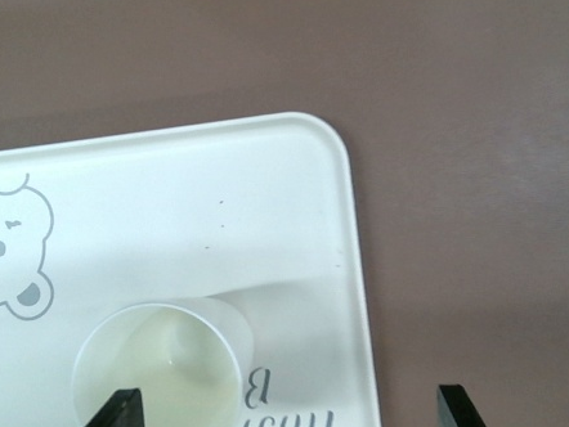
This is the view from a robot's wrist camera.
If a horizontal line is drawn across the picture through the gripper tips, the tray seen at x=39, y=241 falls above it.
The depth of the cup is 29.8 centimeters.
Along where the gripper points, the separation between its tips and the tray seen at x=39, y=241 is 14.5 centimeters.
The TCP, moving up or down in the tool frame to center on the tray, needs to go 2.7 centimeters up.
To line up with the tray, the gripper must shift left.
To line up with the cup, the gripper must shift left.
